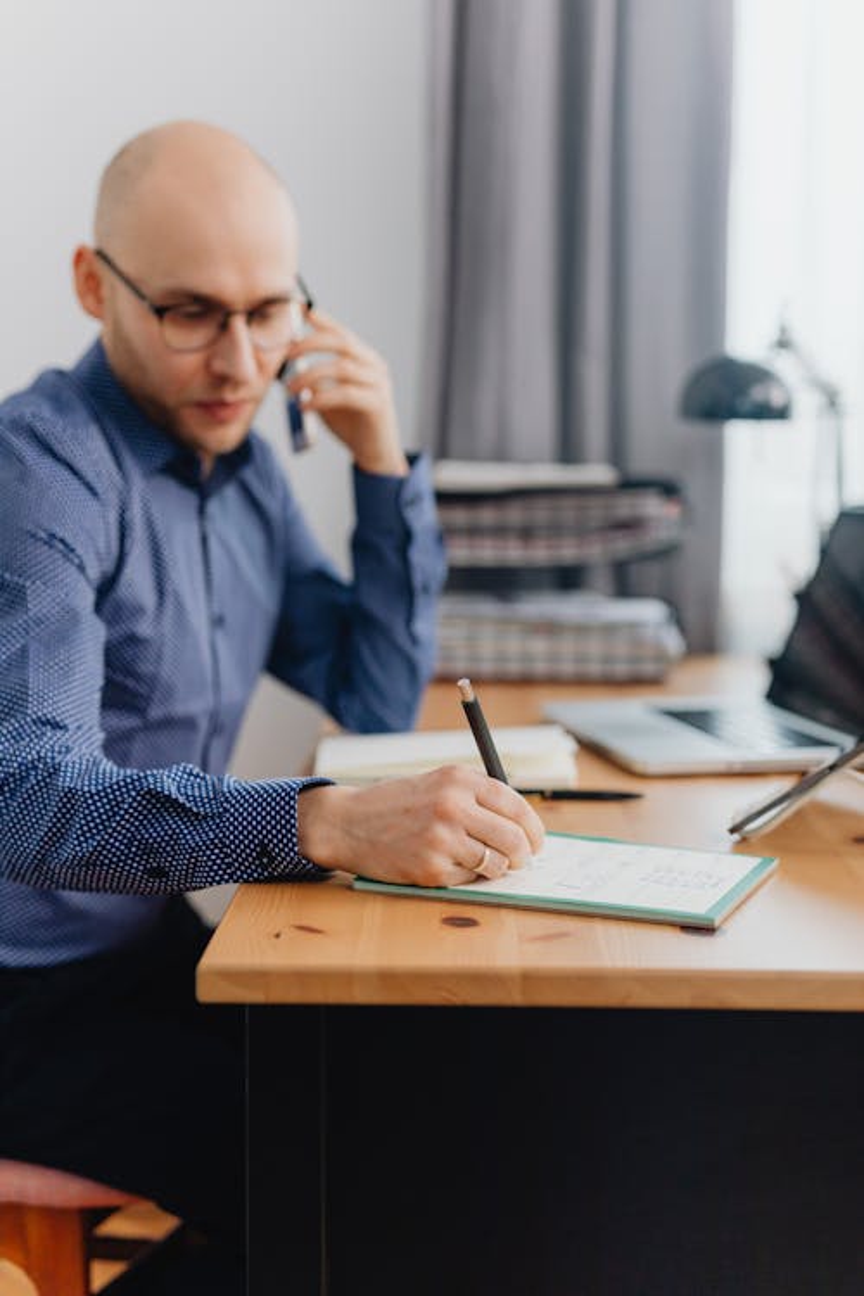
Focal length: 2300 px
> What's the z-distance of the eyeglasses from the camera (meters)?
1.51 m
> Does the camera see the desk lamp from a shorter distance than the laptop keyboard? (Y/N)
N
> In this picture, how far from the camera is the laptop (meters)?
1.62 m
> Along the viewing direction, how far away is the green notebook cover (meters)?
1.25 m
> Work out how far the point at x=7, y=69 is from the eyeglasses at x=216, y=317. Report lengths in meters.
0.72 m
> Tell me how far into the scene the point at x=30, y=906 sits, measured from the camera. Report lengths in meters.
1.45 m
> How much distance lies between the laptop keyboard at x=743, y=728 and the desk lamp at x=764, y=396, point to point (meters)?
0.39 m
> What distance separates the point at x=285, y=578 from the camera (meters)?
1.76 m
